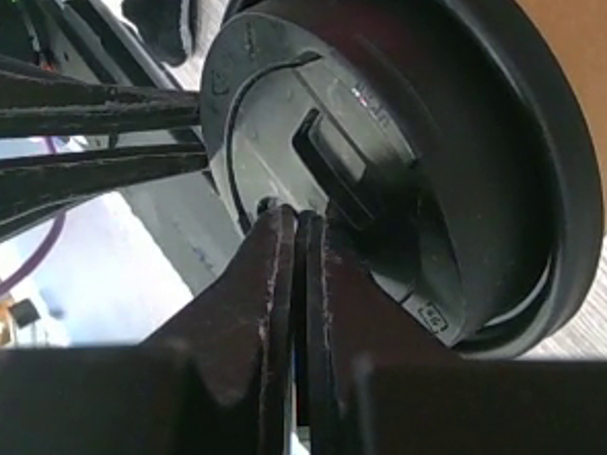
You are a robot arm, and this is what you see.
Query: Point [262, 336] vs the takeout coffee seen at [564, 36]: is the first one farther from the camera?
Result: no
Query: How far off is point [241, 25] from whoever took this picture? A rough figure will do.
Result: 137 mm
Query: Of point [9, 254] and point [291, 264], which sits deeper in the scene?
Result: point [9, 254]
Query: Ranking point [472, 110] and point [169, 27] by distance from the camera, which comes out farther?
Result: point [169, 27]
Query: Estimate the camera's range to point [365, 351]. A rough figure will do.
Result: 84 mm
Query: Tell me the distance between point [262, 336] and point [9, 254]. A rough figure will do.
Result: 767 mm
